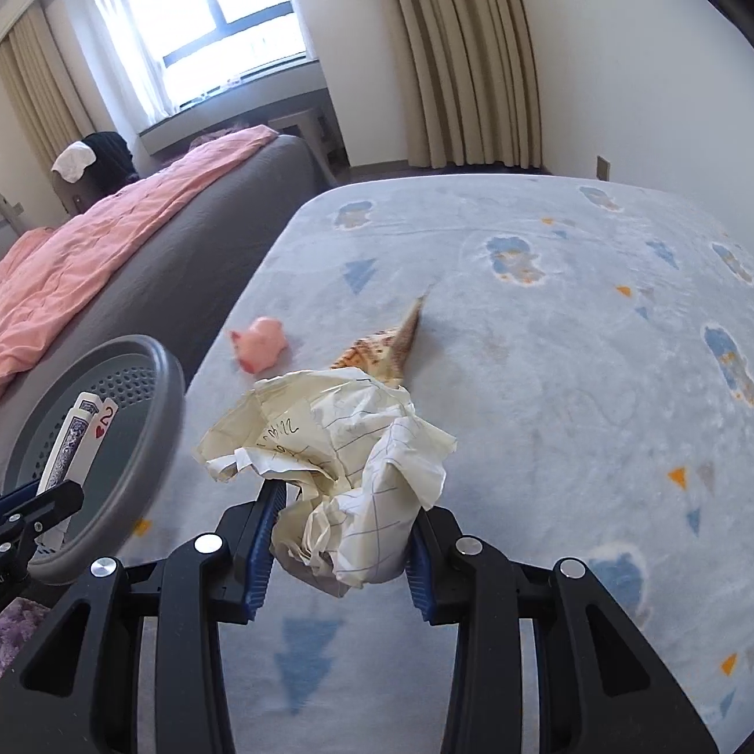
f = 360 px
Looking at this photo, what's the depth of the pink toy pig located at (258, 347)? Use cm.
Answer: Somewhere near 24.8 cm.
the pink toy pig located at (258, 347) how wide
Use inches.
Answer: Around 1.5 in across.
